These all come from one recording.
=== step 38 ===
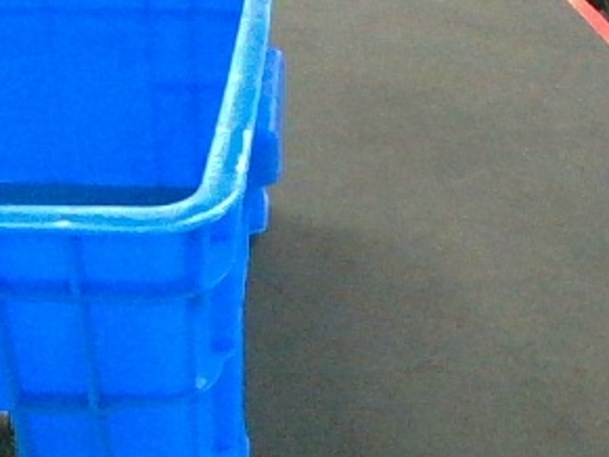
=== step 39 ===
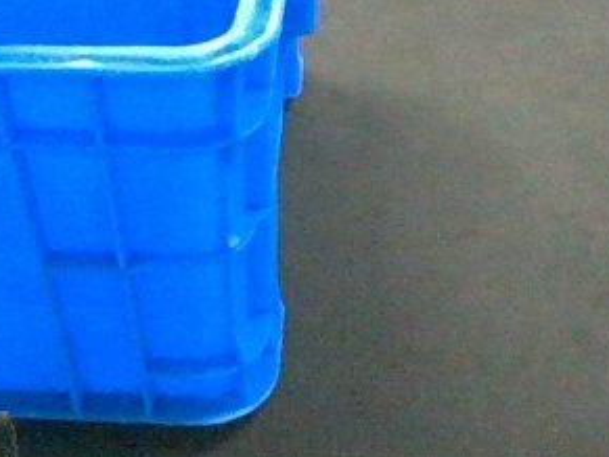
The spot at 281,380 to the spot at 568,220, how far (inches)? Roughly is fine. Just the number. 8
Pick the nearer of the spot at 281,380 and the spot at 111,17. spot at 281,380
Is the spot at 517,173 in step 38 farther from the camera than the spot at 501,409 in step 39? yes
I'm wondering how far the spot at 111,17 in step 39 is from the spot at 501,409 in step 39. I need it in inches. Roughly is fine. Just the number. 14
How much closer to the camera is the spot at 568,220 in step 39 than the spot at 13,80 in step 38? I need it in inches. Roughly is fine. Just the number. 4
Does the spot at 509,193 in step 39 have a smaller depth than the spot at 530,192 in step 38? yes
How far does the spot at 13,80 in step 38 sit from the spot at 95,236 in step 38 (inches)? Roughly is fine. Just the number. 14
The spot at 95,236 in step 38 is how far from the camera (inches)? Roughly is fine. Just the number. 10
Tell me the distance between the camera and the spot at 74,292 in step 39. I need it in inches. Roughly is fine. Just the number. 11
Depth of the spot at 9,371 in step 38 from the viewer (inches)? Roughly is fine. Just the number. 11
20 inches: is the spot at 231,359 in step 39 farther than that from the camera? no
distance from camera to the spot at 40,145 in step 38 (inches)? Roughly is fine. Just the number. 23
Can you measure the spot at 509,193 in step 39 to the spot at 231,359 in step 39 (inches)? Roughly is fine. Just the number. 9
